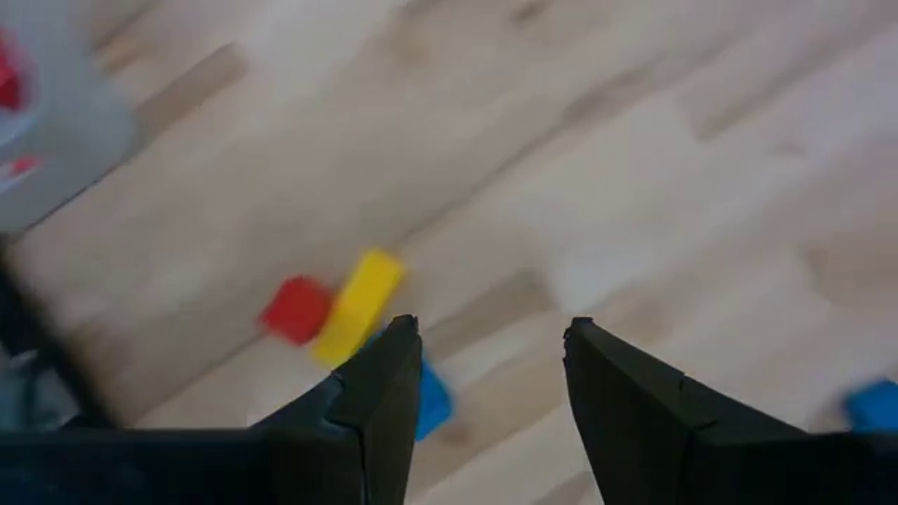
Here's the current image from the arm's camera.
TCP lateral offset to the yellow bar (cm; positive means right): -6.8
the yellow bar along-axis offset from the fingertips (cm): 14.9
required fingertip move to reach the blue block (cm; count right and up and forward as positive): [-2.3, -11.6, +12.7]
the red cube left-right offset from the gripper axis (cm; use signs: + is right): -9.9
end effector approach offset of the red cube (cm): 13.6
